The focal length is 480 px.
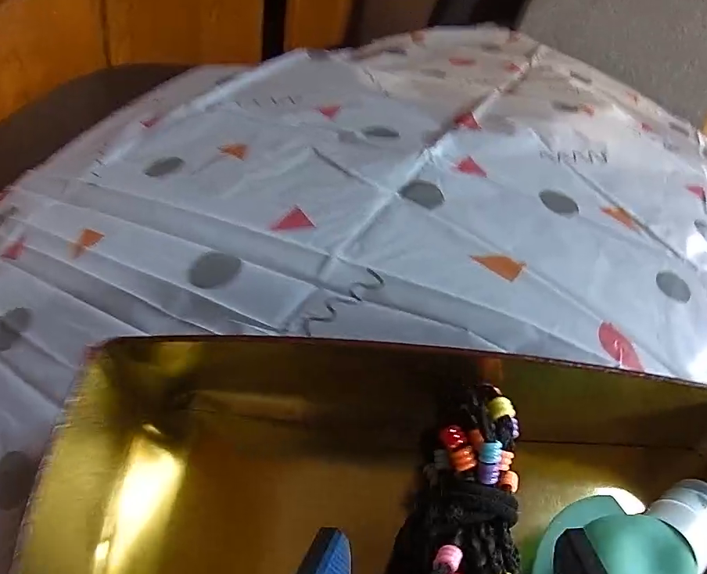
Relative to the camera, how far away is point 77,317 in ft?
0.786

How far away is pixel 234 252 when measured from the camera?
0.892ft

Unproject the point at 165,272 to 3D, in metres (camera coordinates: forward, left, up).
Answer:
(0.261, 0.107, 0.013)

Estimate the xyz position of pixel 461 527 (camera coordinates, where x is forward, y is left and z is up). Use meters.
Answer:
(0.124, -0.030, -0.069)

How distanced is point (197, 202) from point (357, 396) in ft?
0.640

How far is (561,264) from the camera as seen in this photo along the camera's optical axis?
27.3 centimetres

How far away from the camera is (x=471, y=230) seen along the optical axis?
29.1 centimetres

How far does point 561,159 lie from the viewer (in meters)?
0.368

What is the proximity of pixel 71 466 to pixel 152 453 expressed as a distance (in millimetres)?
47

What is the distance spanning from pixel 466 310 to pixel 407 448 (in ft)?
0.280

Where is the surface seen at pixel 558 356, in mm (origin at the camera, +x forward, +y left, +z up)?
(219, -100, -32)

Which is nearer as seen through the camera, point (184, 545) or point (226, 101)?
point (184, 545)

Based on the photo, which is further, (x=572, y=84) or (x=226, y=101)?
(x=572, y=84)

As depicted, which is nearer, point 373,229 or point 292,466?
point 292,466

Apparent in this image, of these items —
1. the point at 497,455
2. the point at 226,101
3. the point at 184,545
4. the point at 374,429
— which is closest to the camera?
the point at 497,455

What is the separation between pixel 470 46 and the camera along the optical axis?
2.003 ft

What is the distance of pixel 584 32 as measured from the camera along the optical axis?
0.700 m

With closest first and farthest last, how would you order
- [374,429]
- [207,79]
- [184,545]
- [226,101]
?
[184,545] < [374,429] < [226,101] < [207,79]

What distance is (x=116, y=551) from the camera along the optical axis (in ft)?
0.501

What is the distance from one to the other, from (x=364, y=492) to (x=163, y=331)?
5.12 inches

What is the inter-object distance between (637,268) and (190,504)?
0.960ft

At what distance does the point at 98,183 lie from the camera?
0.337 m

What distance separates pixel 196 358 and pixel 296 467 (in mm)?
58
